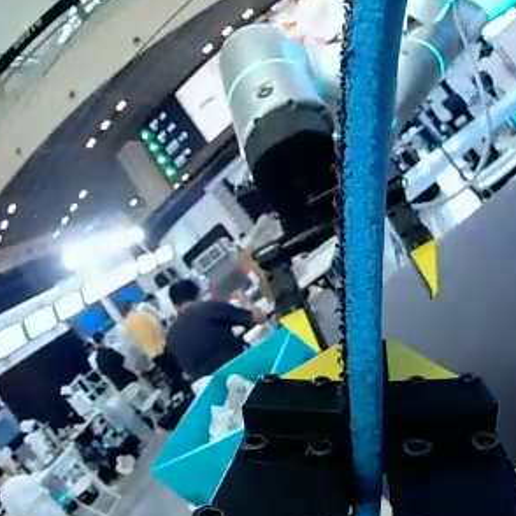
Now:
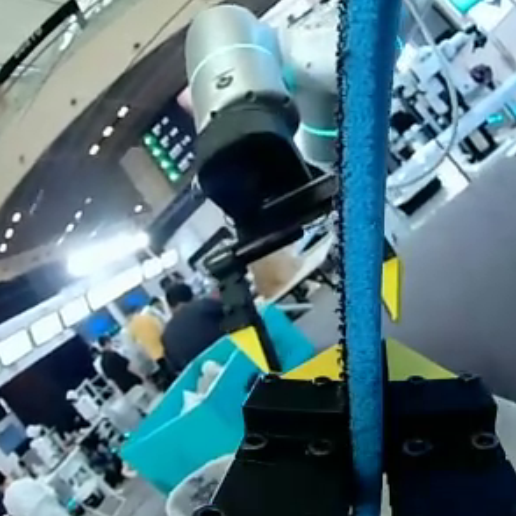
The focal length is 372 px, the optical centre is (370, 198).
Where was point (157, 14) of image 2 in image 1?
[158, 9]
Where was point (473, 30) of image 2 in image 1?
[479, 40]
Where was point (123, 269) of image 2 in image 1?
[118, 264]
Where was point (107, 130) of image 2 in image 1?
[105, 124]
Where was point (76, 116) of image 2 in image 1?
[74, 109]
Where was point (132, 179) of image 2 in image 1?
[129, 174]
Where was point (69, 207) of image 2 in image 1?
[64, 200]
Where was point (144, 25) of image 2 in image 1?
[145, 19]
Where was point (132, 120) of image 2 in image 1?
[130, 114]
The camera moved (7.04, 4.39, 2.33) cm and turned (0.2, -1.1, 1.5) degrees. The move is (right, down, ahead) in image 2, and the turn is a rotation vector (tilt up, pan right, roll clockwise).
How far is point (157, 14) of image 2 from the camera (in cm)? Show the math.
Same point in image 1: (158, 9)
Lens distortion: too large to triangulate
Depth by eye ≈ 486.0 cm
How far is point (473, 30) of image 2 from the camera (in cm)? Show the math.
Same point in image 1: (479, 40)
Lens distortion: too large to triangulate
Depth by eye ≈ 274.8 cm
